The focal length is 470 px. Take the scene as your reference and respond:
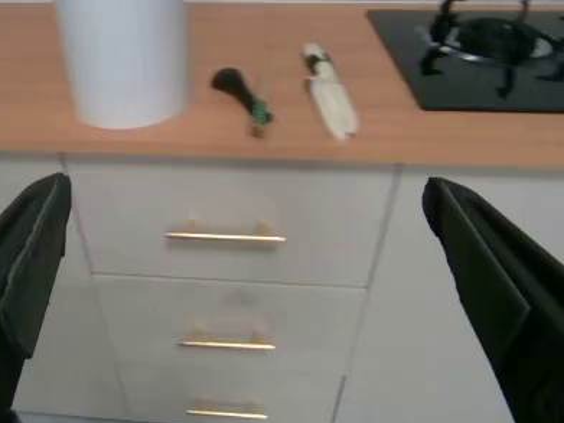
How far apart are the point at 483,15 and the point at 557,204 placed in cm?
46.0

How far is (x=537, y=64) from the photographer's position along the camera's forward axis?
2.343 feet

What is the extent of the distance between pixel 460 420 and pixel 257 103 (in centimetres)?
75.9

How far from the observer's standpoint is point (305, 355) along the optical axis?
0.809 m

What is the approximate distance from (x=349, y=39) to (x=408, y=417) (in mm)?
709

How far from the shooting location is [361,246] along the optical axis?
62.5cm

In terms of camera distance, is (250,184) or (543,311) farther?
(250,184)

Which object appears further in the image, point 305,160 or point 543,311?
point 305,160

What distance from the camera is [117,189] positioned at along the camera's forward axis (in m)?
0.557

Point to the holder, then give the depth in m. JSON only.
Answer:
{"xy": [117, 29], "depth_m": 0.449}

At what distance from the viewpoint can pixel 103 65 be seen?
1.530ft

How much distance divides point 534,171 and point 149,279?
1.637ft

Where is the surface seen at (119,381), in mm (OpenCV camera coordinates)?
(-316, 331, 896)

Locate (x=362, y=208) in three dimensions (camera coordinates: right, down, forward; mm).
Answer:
(93, -4, 581)

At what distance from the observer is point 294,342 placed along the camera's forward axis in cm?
78.1

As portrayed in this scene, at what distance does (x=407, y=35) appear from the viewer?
789 millimetres

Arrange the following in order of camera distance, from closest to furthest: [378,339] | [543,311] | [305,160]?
[543,311] < [305,160] < [378,339]

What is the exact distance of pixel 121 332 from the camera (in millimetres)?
767
